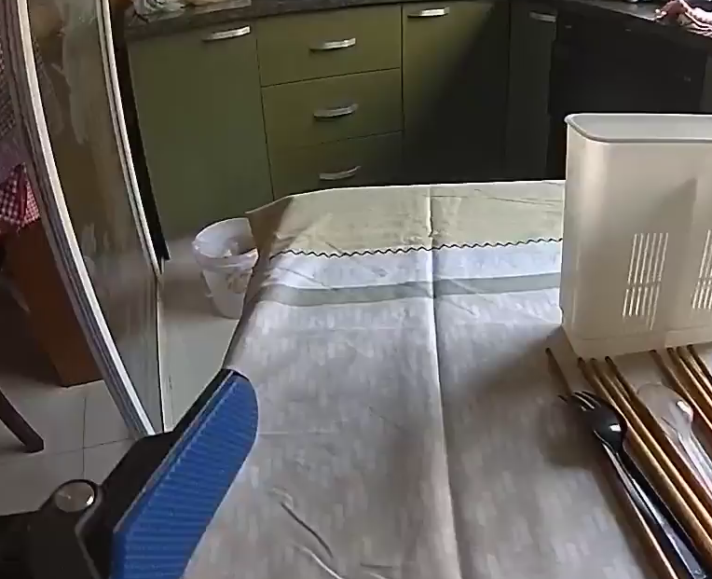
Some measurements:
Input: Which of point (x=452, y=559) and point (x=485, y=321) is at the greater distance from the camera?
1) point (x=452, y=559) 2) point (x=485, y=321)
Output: 2
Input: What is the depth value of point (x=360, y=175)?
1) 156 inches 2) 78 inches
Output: 2
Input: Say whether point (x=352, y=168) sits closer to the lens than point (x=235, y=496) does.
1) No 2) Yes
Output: 1
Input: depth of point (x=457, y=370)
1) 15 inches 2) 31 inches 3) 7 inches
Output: 1
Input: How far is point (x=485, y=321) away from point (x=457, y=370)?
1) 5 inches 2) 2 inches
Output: 2
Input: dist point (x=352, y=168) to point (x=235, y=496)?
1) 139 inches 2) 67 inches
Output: 2
